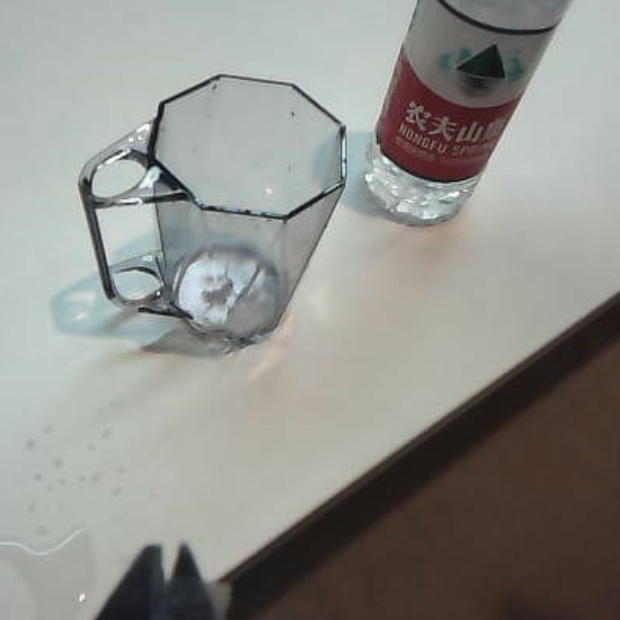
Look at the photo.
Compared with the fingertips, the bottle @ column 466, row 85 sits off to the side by 11.4 cm right.
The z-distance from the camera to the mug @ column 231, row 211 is 26.5 cm.
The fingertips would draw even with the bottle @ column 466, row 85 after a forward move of 27.3 cm.
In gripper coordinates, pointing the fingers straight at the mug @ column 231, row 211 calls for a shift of 0.6 cm right and 2.4 cm down.
